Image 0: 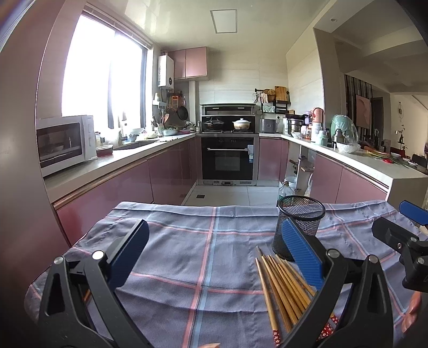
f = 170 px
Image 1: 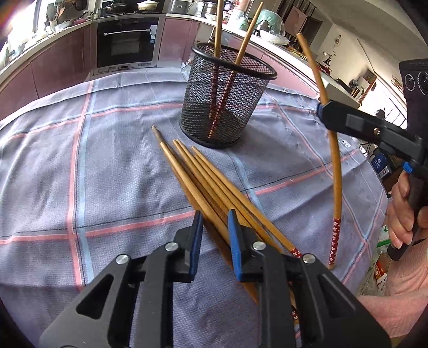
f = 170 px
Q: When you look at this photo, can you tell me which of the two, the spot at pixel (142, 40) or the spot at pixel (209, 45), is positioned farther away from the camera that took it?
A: spot at pixel (142, 40)
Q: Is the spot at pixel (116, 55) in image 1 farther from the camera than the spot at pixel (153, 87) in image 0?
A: no
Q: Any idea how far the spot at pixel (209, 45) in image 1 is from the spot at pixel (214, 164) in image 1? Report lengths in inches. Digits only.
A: 5.4
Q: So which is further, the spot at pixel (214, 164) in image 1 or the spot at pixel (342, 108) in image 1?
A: spot at pixel (214, 164) in image 1
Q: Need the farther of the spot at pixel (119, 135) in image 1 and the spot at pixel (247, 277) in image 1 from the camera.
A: spot at pixel (119, 135) in image 1
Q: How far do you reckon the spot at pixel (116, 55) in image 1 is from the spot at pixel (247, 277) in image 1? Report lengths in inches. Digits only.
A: 93.2
